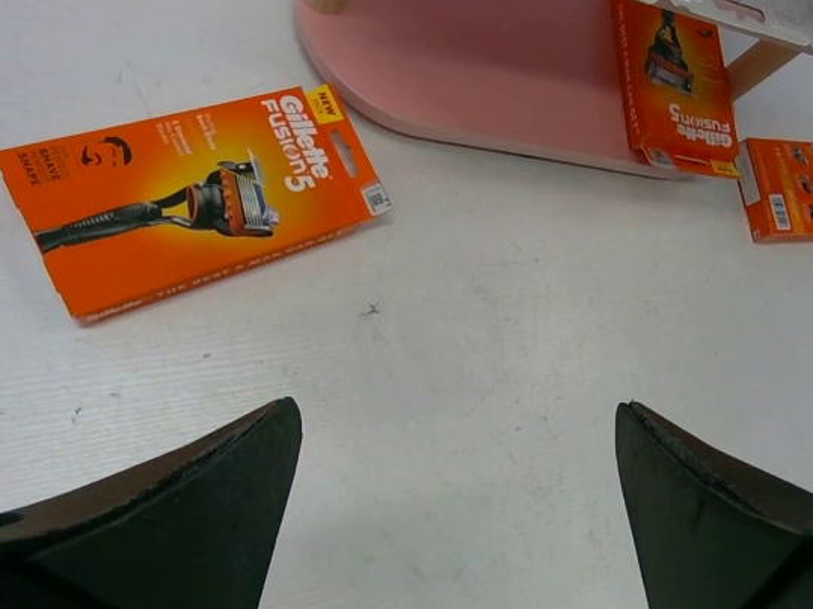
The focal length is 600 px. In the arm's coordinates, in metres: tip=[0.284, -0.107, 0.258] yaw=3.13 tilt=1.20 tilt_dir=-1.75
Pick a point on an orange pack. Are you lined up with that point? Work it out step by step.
Orange pack: pixel (142, 211)
Where the gripper would land if lowered straight down: (316, 467)
Offset right in the image ≈ -0.114 m
Offset up in the image ≈ 0.138 m
Image right, in the arm's axes = (cos(yaw), sin(yaw)) = (cos(3.13), sin(3.13)) = (-1.000, 0.012)
Image up, in the arm's axes = (-sin(yaw), cos(yaw)) = (-0.012, -1.000)
Move = offset right × image right + offset up × image up = -0.114 × (-1.000, 0.012) + 0.138 × (-0.012, -1.000) = (0.112, -0.139) m
New position = tip + move = (0.284, -0.107) + (0.112, -0.139) = (0.396, -0.246) m
Distance to move = √(0.112² + (-0.139)²) = 0.179 m
Lined up (within 0.02 m)? 0.179 ≥ 0.02, so no
